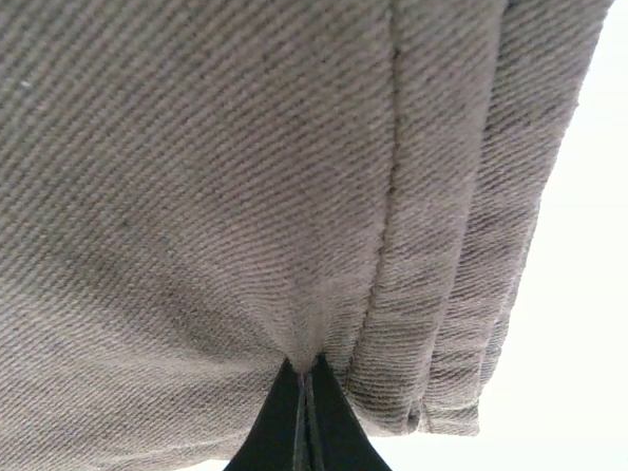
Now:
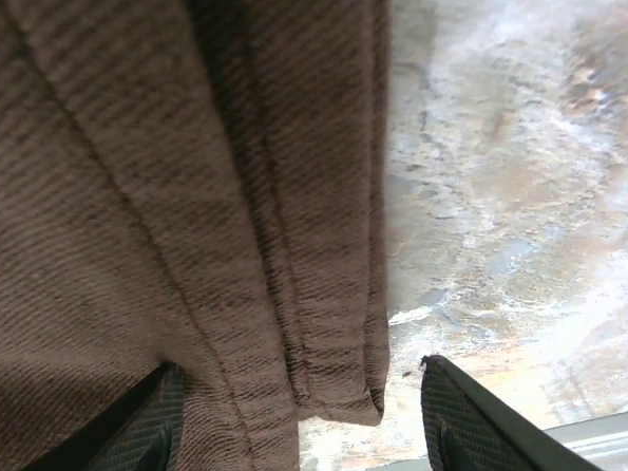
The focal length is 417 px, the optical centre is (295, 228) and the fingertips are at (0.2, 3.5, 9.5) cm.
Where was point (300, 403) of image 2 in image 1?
[410, 415]
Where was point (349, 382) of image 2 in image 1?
[469, 386]
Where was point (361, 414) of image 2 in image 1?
[465, 424]
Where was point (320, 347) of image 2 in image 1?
[446, 350]
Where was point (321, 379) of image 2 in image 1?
[441, 384]
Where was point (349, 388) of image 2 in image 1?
[467, 392]
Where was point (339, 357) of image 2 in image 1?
[462, 360]
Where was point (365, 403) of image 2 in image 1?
[472, 412]
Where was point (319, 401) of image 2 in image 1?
[426, 412]
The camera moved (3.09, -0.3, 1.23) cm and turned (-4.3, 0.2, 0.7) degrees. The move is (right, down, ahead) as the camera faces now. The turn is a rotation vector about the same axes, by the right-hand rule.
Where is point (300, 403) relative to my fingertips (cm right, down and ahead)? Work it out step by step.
Same point in image 1: (410, 415)
Lens distortion: small
Without the rotation = (410, 415) rotated by (4.3, -0.2, -0.7) degrees = (407, 377)
Shift in x = 407 - 300 = 107 px
Pixels from centre = 407 - 295 = 112 px
Depth = (focal length * move right - pixels from centre * move ahead) / shift = (417 * 3.09 - 112 * 1.23) / 107 = (1288.53 - 137.76) / 107 = 1150.77 / 107 = 10.8 cm
Right of the camera = (x - centre x) * depth / focal length = (300 - 295) * 10.8 / 417 = 0.1 cm
Down from the camera = (y - centre y) * depth / focal length = (403 - 228) * 10.8 / 417 = 4.5 cm
From the fingertips = (right, down, depth) - fingertips = (0.1, 4.5, 10.8) - (0.2, 3.5, 9.5) = (-0.1, 1.0, 1.3) cm
Between the fingers? maybe
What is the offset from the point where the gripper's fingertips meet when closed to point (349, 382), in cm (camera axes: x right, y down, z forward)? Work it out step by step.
Same point in image 1: (469, 386)
Lens distortion: small
Without the rotation = (469, 386) rotated by (4.3, -0.2, -0.7) degrees = (465, 349)
Shift in x = 465 - 349 = 116 px
Pixels from centre = 465 - 295 = 170 px
Depth = (focal length * move right - pixels from centre * move ahead) / shift = (417 * 3.09 - 170 * 1.23) / 116 = (1288.53 - 209.1) / 116 = 1079.43 / 116 = 9.3 cm
Right of the camera = (x - centre x) * depth / focal length = (349 - 295) * 9.3 / 417 = 1.2 cm
Down from the camera = (y - centre y) * depth / focal length = (382 - 228) * 9.3 / 417 = 3.4 cm
From the fingertips = (right, down, depth) - fingertips = (1.2, 3.4, 9.3) - (0.2, 3.5, 9.5) = (1.0, -0.1, -0.2) cm
Between the fingers? yes
